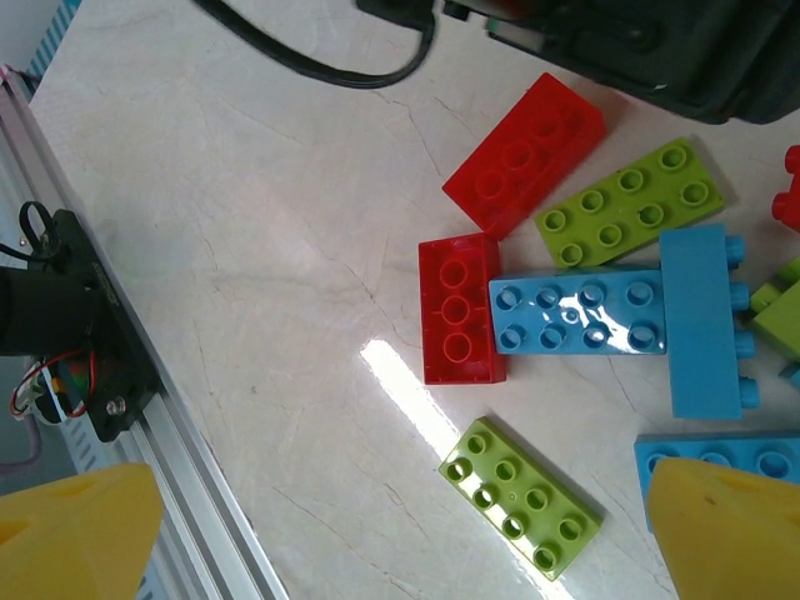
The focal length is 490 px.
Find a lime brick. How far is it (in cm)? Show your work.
Position in the image: (665, 190)
Edges: (610, 175), (645, 244)
Apparent size = sqrt((645 - 610)^2 + (244 - 175)^2) = 77 px
Physical size ≈ 3.2 cm
Distance = focal length * physical size / apparent size = 490 * 3.2 / 77 = 20.4 cm
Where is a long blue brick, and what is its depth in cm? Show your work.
Position in the image: (706, 346)
Edges: (700, 227), (717, 417)
Apparent size = sqrt((717 - 700)^2 + (417 - 227)^2) = 191 px
Physical size ≈ 6.2 cm
Distance = focal length * physical size / apparent size = 490 * 6.2 / 191 = 15.9 cm
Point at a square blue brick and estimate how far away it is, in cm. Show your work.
Position in the image: (606, 311)
Edges: (576, 271), (576, 354)
Apparent size = 354 - 271 = 83 px
Physical size ≈ 3.2 cm
Distance = focal length * physical size / apparent size = 490 * 3.2 / 83 = 18.9 cm
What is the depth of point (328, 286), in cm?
27.6
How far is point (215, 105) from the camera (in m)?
0.337
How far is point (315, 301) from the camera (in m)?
0.279
